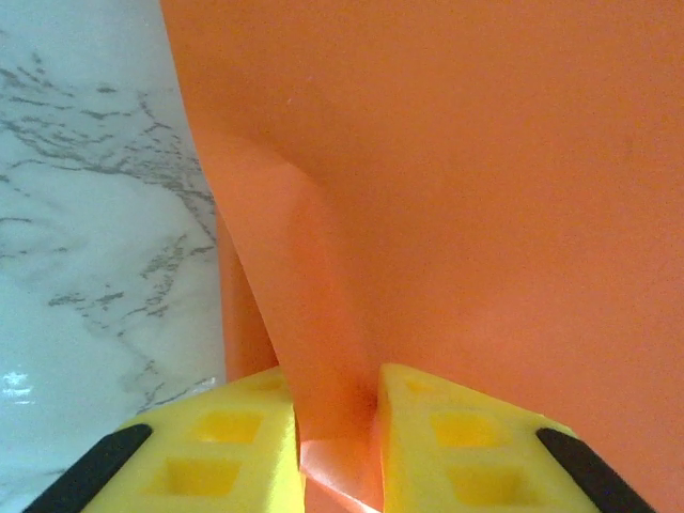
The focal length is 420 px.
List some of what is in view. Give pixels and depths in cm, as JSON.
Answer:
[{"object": "paper", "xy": [449, 192], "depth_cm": 10.5}]

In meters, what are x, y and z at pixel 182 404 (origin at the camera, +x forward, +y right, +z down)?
(0.071, -0.027, 0.026)

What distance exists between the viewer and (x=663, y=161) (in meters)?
0.113

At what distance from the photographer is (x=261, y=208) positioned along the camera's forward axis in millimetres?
89

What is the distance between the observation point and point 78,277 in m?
0.080

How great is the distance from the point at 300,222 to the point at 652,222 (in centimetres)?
9.9

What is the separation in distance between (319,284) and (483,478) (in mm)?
52

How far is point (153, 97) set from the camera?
0.077 m

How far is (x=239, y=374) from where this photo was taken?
9.7 cm

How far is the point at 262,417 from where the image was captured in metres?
0.068

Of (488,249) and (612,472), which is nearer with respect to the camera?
(612,472)

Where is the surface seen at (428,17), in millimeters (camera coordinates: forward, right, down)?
(93, 20, -53)

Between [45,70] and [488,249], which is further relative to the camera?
[488,249]

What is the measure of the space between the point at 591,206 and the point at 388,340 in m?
0.066

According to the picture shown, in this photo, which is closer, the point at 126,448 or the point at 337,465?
the point at 126,448

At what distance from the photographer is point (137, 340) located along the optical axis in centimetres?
8.8

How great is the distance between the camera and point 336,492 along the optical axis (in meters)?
0.098
